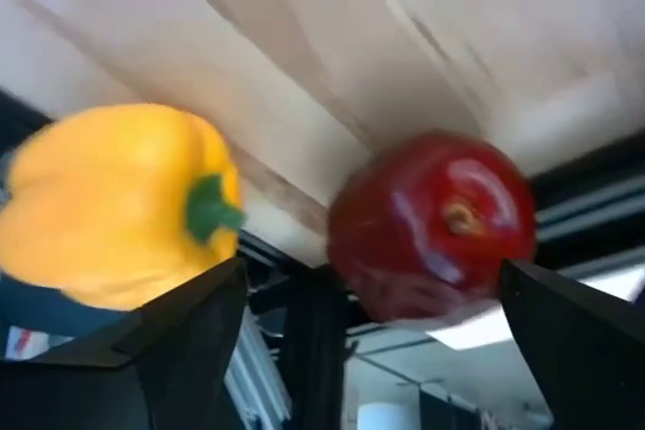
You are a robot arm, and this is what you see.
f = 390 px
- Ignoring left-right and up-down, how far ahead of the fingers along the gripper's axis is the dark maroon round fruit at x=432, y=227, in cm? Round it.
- ~3 cm
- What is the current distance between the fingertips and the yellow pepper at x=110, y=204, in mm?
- ~92 mm
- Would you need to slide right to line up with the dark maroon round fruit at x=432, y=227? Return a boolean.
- True
